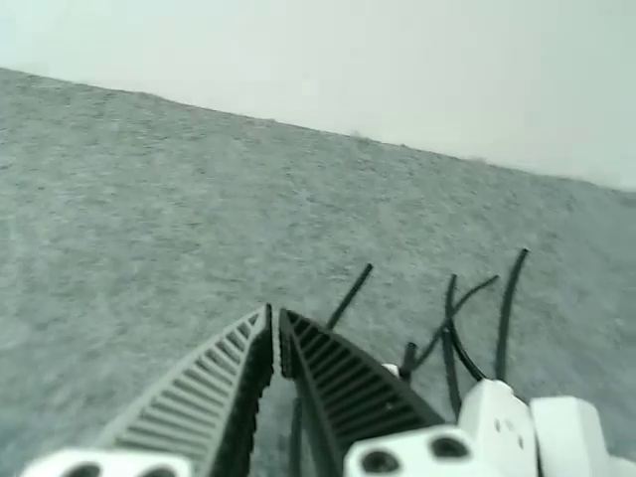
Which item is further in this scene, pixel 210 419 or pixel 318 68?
pixel 318 68

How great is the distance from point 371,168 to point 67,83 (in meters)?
0.268

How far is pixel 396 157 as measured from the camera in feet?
1.370

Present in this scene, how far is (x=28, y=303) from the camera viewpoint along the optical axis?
0.224 metres

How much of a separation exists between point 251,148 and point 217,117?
5.2cm

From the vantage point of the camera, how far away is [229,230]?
0.296m

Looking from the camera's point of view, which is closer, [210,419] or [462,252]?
[210,419]

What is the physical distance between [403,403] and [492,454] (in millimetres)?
135

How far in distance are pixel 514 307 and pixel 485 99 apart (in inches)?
8.01

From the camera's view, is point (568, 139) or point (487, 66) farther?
point (568, 139)

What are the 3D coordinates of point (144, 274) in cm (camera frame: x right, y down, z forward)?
(-9.7, 2.0, 25.3)

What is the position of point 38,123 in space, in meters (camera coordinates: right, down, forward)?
(-0.205, -0.085, 0.331)

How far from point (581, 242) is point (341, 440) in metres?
0.375

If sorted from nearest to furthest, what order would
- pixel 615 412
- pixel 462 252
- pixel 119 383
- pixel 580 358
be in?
1. pixel 119 383
2. pixel 615 412
3. pixel 580 358
4. pixel 462 252

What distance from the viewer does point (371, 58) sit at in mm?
383

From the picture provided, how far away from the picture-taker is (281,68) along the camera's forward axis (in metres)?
0.386

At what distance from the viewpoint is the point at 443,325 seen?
10.64 inches

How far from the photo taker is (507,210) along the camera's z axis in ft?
1.292

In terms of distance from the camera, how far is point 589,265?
361mm

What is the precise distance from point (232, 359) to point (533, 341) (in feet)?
0.807

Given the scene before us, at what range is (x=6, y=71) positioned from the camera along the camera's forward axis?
0.374m

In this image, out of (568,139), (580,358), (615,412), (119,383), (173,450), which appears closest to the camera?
(173,450)

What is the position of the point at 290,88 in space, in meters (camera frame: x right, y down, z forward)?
(-0.023, -0.133, 0.398)
